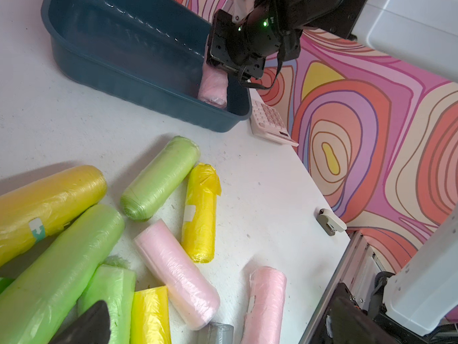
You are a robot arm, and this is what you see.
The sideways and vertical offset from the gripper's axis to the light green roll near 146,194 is 9.2 centimetres left and 5.1 centimetres down.
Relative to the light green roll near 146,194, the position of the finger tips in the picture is lower.
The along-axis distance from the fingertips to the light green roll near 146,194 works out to 19.1 centimetres.
